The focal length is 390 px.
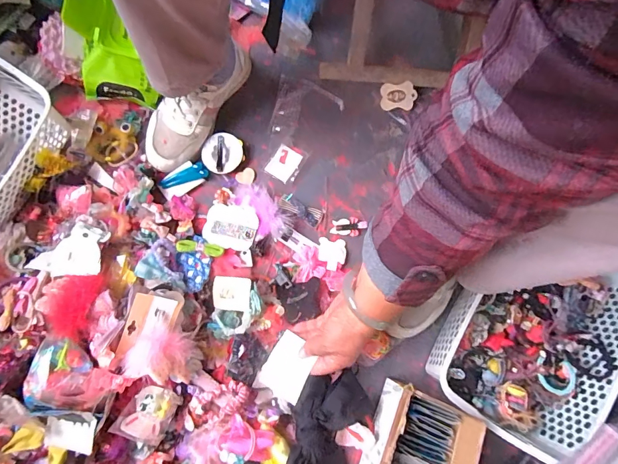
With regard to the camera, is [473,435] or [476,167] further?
[473,435]

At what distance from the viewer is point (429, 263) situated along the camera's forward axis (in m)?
0.35

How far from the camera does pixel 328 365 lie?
47.5cm

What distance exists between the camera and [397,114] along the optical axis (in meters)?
0.67

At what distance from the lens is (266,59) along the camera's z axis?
66.4 cm

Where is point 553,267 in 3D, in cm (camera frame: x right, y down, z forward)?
(20.9, 3.1, 35.9)

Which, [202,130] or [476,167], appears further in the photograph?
[202,130]

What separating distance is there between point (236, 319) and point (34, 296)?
268 mm

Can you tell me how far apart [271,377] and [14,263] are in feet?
1.34

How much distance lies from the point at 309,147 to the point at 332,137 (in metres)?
0.05

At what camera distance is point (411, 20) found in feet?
2.30

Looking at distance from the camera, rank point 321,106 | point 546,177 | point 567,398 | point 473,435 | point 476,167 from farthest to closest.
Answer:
point 321,106 > point 567,398 > point 473,435 > point 476,167 > point 546,177

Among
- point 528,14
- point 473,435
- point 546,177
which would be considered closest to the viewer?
point 528,14

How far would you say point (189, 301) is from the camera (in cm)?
53.4

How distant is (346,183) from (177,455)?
46.7cm

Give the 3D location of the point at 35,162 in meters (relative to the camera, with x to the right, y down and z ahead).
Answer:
(-0.391, -0.099, 0.532)

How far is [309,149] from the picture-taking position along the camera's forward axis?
631 millimetres

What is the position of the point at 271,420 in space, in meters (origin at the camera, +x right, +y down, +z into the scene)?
(-0.050, 0.248, 0.517)

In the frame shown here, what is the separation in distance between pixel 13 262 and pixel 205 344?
30.7 cm

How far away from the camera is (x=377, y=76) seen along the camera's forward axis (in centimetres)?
65.0

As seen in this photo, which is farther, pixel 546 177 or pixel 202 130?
pixel 202 130

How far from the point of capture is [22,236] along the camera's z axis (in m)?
0.56

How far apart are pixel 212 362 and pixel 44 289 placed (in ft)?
0.78
